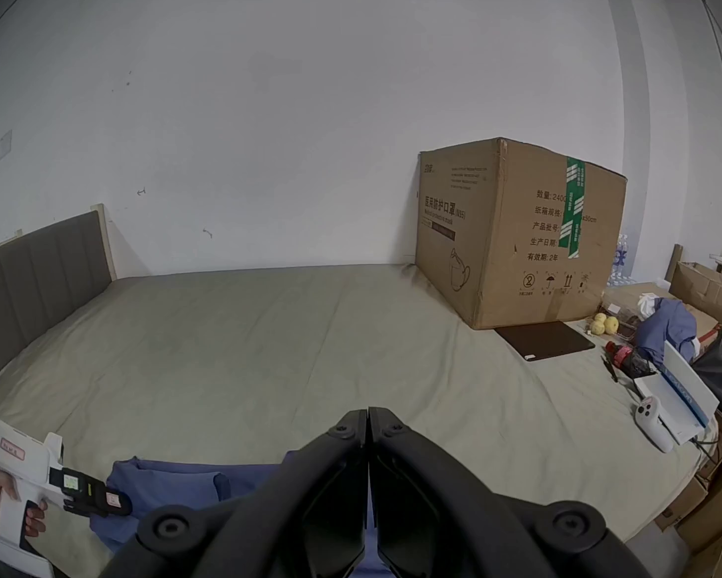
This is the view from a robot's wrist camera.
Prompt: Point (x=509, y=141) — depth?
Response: 0.532 m.

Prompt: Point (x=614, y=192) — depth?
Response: 0.595 m.

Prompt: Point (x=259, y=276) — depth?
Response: 1.068 m.

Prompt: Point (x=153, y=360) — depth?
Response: 0.542 m.

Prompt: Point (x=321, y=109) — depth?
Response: 0.967 m.

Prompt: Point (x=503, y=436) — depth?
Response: 0.386 m.

